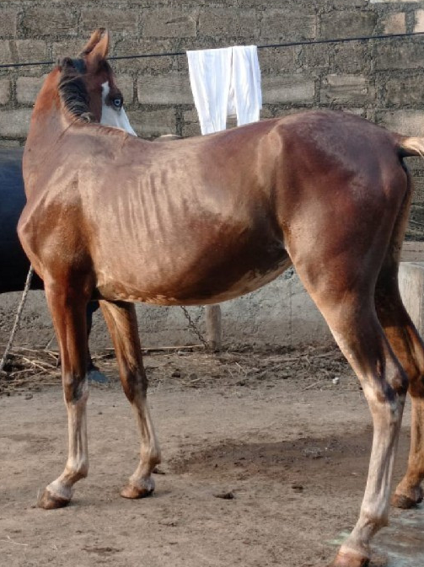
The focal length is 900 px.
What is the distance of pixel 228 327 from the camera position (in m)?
8.20

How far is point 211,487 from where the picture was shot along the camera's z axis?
4.51m

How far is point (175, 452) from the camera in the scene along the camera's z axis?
17.0 feet

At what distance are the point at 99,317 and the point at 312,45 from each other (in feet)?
10.5

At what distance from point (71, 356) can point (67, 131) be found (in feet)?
3.67

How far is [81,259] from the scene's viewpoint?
163 inches

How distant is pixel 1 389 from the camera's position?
22.5ft

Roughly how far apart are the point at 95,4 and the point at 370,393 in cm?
577

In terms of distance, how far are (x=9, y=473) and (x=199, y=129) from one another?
4388mm

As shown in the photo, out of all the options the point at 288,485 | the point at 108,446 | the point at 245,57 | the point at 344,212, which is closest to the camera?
the point at 344,212

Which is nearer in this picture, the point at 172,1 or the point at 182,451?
the point at 182,451

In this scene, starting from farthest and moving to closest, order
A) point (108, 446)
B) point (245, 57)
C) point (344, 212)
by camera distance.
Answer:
point (245, 57) → point (108, 446) → point (344, 212)

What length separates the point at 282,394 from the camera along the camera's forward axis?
22.1 ft

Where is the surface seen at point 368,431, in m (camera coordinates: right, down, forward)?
(0.98, 0.93, 5.61)

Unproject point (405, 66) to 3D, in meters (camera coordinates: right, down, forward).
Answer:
(1.82, -2.03, 8.38)

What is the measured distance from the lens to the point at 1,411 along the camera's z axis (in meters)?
6.26

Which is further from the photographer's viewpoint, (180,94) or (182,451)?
(180,94)

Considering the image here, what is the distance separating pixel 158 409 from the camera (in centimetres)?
628

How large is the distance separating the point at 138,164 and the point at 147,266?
1.61ft

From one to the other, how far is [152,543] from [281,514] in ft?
2.18

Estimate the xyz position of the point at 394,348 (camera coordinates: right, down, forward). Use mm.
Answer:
(830, 295, 4074)

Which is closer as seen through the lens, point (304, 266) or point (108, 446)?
point (304, 266)

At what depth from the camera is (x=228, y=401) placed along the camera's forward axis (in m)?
6.51
